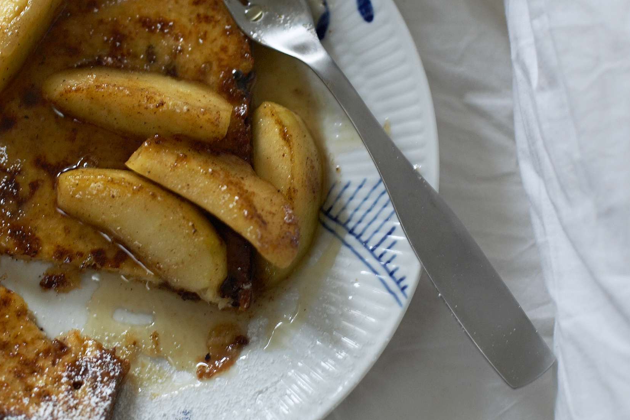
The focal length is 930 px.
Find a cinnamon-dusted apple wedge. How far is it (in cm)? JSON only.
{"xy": [141, 104], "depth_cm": 29.2}
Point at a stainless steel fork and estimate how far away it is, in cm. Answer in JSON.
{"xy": [399, 177], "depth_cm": 29.4}
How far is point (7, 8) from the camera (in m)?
0.293
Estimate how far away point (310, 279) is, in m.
0.306
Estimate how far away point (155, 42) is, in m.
0.314
